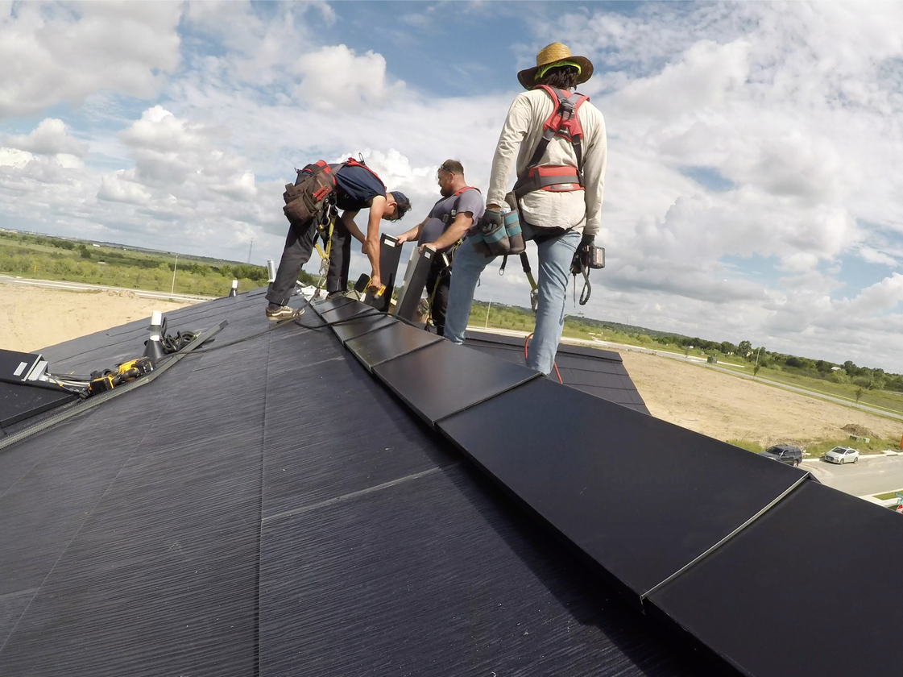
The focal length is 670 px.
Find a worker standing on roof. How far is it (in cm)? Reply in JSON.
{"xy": [543, 192], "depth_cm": 333.1}
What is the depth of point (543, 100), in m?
3.288
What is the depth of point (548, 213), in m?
3.312
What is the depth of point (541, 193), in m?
3.331
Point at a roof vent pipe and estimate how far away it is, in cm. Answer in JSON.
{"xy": [155, 338], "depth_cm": 390.2}
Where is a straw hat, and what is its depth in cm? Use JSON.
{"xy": [552, 58], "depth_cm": 336.3}
